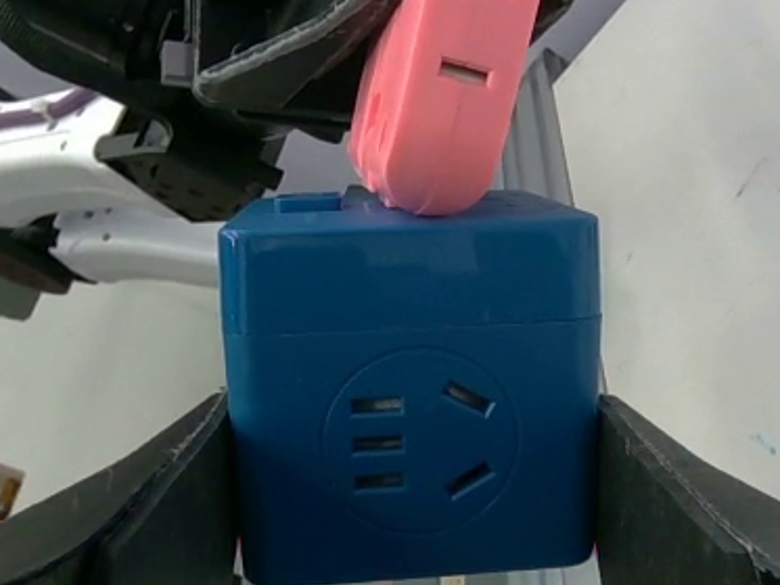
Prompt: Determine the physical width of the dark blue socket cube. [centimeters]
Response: About 5.7 centimetres.

